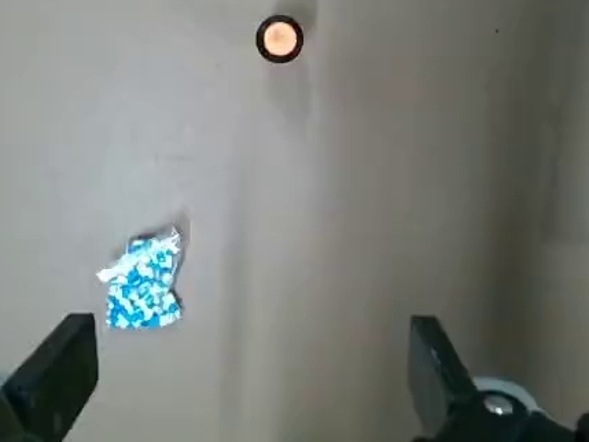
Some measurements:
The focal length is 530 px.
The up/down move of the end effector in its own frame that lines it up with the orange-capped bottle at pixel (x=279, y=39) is 0.11 m up.
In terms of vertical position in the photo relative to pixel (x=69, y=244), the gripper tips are further down.
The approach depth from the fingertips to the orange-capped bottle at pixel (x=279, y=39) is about 0.34 m.
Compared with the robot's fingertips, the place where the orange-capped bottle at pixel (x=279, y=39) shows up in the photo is higher.
